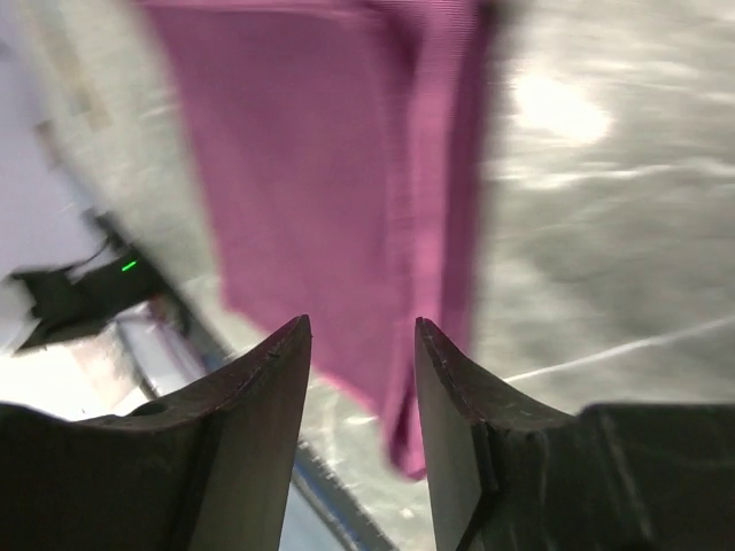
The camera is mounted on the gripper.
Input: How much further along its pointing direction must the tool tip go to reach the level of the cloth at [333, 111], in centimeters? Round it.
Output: Looks like 10 cm.
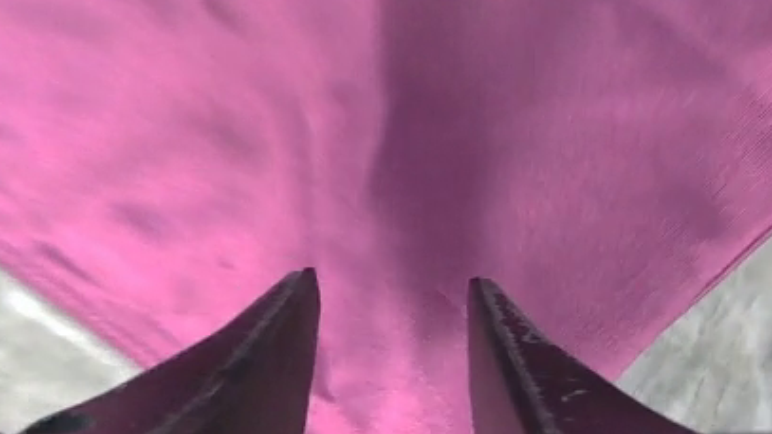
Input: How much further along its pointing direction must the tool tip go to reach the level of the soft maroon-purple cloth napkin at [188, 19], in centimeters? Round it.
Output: Looks like 7 cm.
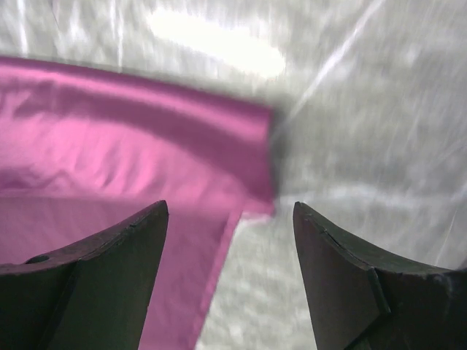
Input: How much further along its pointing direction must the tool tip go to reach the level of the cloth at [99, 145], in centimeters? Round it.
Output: Looks like 11 cm.
